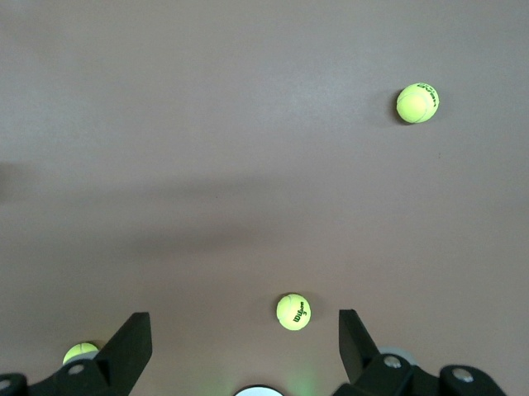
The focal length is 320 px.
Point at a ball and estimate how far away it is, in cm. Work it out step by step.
Pixel: (417, 101)
Edge pixels: (409, 86), (426, 120)
Size in the image = √((426 - 409)² + (120 - 86)²) = 38 px
Actual size ≈ 6.6 cm
Distance from the camera = focal length · actual size / size in the image = 320 · 6.6 / 38 = 55.6 cm
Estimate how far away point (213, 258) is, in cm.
65.4
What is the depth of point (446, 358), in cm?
68.8
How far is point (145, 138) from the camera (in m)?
0.606
